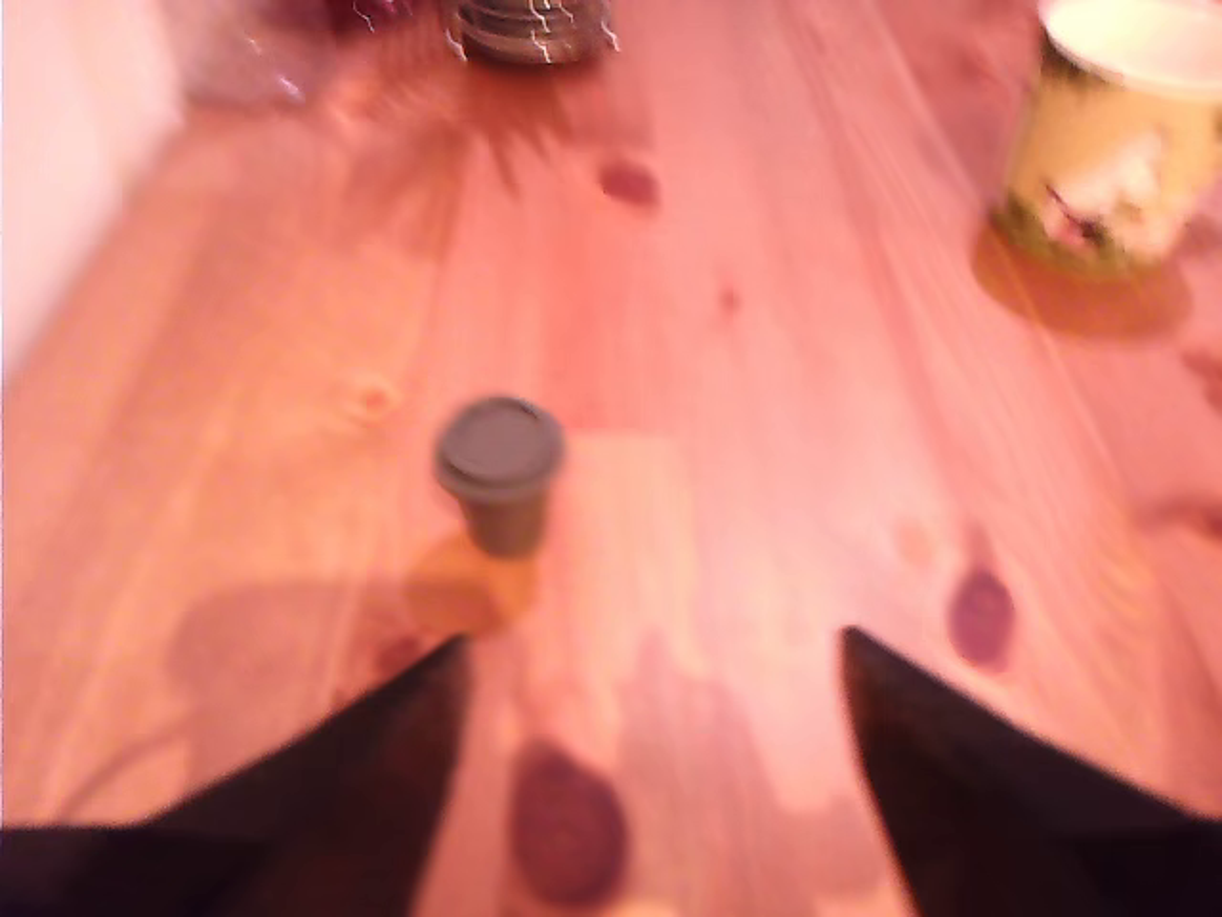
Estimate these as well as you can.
### How wide is the cup near (503, 447) where the fingers would close on it in cm? Roughly is fine. Leave out the unit.
3

### what depth is the cup near (503, 447) at
(Unit: cm) Roughly is fine. Leave out the unit.
23

